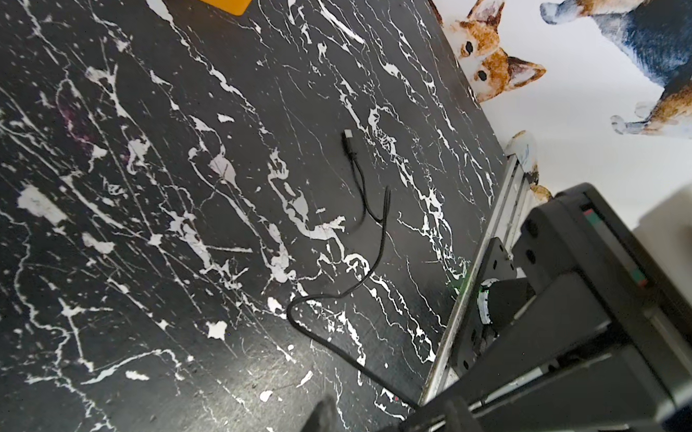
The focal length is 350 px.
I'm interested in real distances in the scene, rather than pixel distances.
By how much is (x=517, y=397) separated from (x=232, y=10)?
299 mm

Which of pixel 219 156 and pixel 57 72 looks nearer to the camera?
pixel 57 72

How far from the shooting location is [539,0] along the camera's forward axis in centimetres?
47.5

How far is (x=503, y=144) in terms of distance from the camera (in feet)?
2.004

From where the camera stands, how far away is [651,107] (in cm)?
46.2

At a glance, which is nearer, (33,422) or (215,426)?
(33,422)

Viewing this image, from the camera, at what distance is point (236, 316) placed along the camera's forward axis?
0.766 ft

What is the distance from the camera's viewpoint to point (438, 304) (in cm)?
36.5

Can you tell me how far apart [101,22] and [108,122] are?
0.058 meters

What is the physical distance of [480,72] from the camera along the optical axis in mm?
570

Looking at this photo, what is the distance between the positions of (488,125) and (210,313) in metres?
0.498

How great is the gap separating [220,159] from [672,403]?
0.837ft

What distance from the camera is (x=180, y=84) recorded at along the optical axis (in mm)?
247

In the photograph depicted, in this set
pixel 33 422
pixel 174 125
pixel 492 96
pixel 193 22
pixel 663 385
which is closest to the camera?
pixel 663 385

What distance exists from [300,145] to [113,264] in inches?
5.89

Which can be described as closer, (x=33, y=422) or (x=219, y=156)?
(x=33, y=422)

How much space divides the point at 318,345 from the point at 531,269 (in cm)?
17.6

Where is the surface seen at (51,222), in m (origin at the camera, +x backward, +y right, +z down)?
(-0.191, -0.140, 0.003)

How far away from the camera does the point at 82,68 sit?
0.214m

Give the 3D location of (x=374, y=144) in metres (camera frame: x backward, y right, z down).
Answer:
(-0.356, 0.031, -0.068)

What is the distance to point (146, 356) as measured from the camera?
0.201 meters

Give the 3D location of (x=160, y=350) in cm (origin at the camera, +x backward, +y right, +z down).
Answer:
(-20.5, -9.8, 6.9)

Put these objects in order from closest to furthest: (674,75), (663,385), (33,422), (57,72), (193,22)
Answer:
1. (663,385)
2. (33,422)
3. (57,72)
4. (193,22)
5. (674,75)
